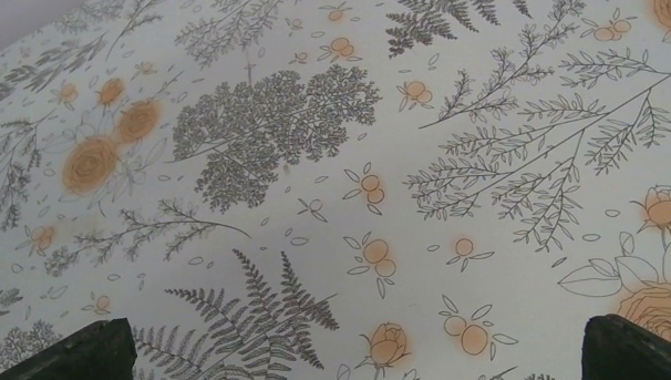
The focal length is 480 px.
distance camera to the surface at column 527, row 266 - 8.6 in
the surface at column 271, row 23 z-depth - 12.4 in
the surface at column 48, row 116 or the surface at column 290, row 186 in front - the surface at column 290, row 186
the surface at column 229, row 120 camera distance - 11.6 in
the surface at column 336, row 73 z-depth - 11.3 in
distance camera to the surface at column 7, row 167 - 12.9 in
